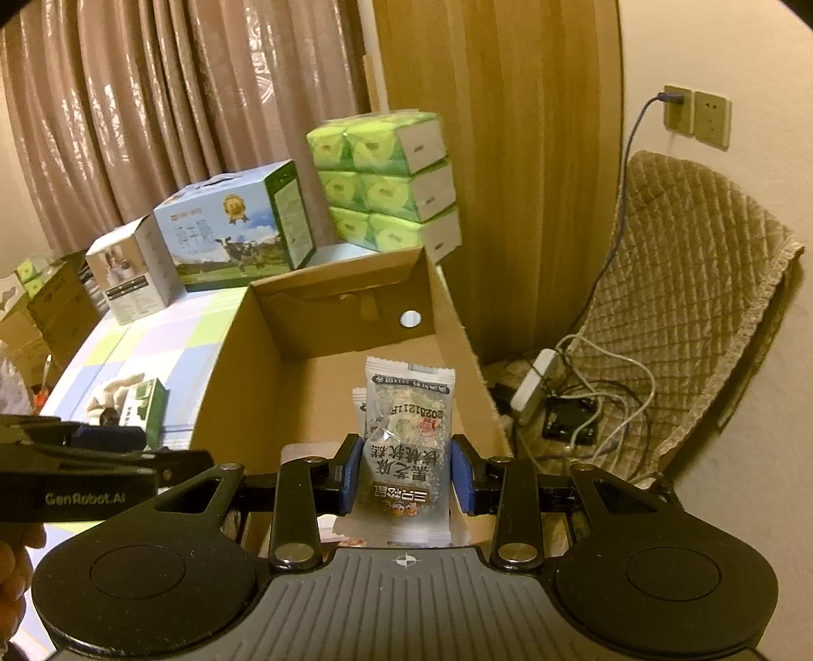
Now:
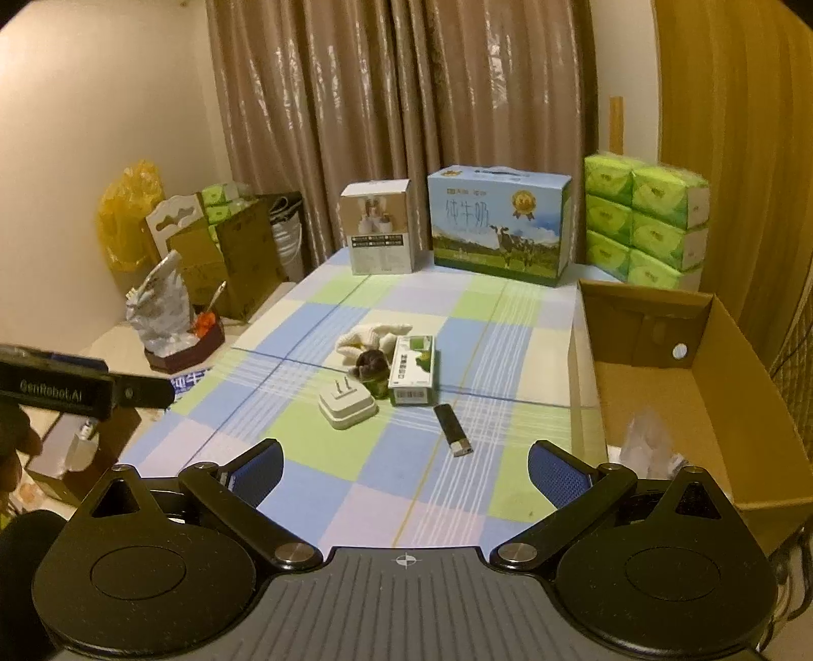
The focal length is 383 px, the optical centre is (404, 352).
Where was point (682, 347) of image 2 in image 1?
[412, 314]
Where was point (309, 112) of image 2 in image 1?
[97, 158]
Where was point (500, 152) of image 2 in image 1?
[276, 145]
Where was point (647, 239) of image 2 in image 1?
[379, 198]
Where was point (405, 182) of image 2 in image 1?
[136, 222]
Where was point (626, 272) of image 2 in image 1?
[373, 240]
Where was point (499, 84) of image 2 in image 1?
[265, 78]
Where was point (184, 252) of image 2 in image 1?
[8, 339]
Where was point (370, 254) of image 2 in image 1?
[126, 302]
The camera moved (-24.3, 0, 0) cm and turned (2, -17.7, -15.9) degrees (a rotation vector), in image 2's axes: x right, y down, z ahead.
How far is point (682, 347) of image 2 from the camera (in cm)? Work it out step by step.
Match in image 1: (412, 314)
Lens distortion: too large to triangulate
Depth ≈ 45.1 cm
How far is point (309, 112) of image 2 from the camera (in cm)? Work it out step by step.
Match in image 1: (97, 158)
Lens distortion: too large to triangulate
Depth ≈ 146.6 cm
